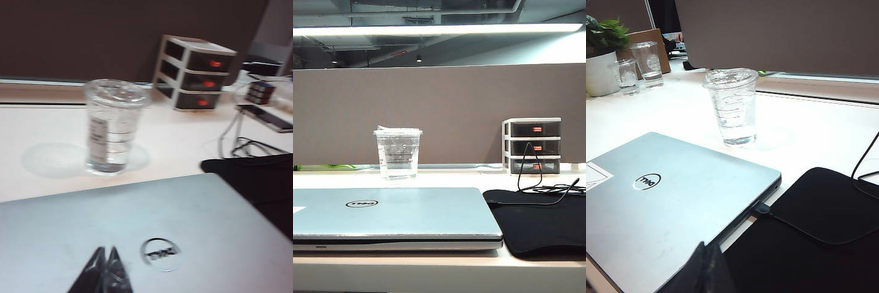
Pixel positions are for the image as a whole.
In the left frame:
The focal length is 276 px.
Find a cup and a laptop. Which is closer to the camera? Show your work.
Cup: pixel (112, 128), depth ≈ 36.3 cm
Laptop: pixel (55, 238), depth ≈ 26.6 cm
Depths: 26.6 < 36.3
Answer: laptop
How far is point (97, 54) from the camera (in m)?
0.713
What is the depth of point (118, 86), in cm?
38.9
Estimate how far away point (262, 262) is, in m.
0.288
